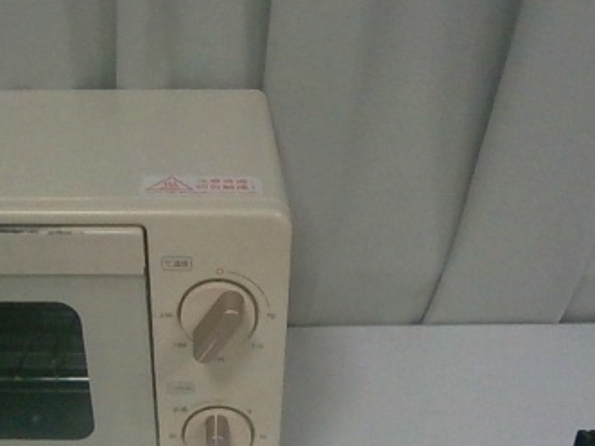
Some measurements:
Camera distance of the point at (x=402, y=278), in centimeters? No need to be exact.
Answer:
59
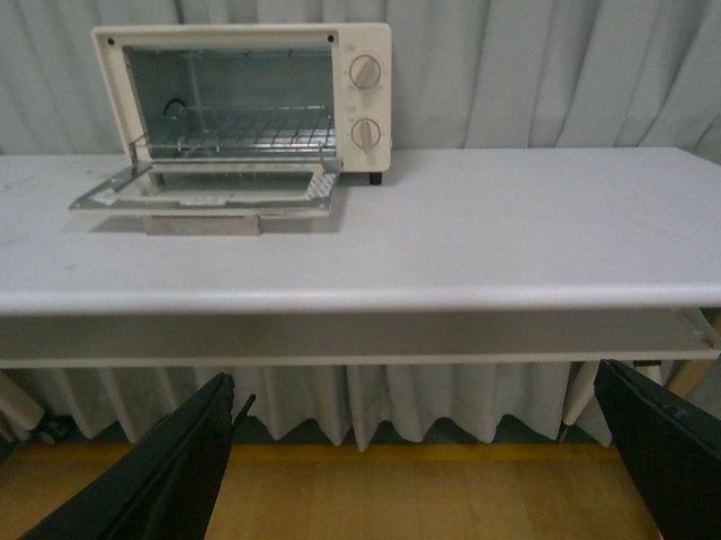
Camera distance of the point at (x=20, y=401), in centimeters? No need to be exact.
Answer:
98
